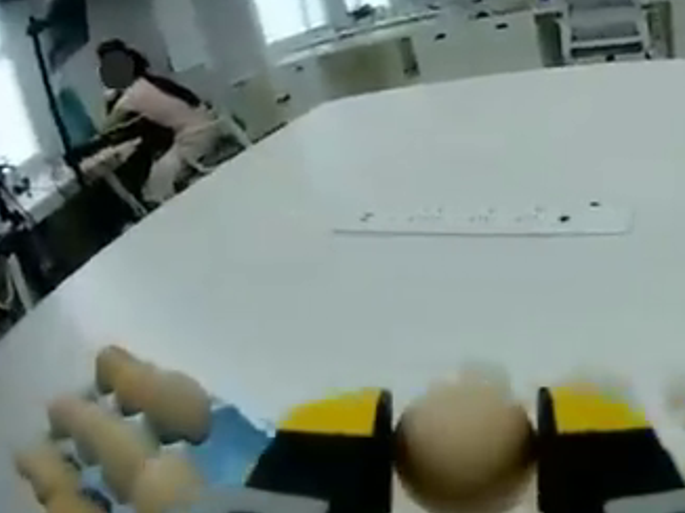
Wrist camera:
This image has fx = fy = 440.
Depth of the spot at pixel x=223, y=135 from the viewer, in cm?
Approximately 221.5 centimeters.
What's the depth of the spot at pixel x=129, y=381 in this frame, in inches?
It's roughly 10.3 inches from the lens.
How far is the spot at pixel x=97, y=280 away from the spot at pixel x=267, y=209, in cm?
That's roughly 28.1 centimeters.
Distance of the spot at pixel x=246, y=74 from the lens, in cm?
I'd say 404.3 centimeters.
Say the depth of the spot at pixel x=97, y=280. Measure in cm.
57.0 centimeters from the camera.
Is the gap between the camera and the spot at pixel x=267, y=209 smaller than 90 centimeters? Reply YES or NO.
YES
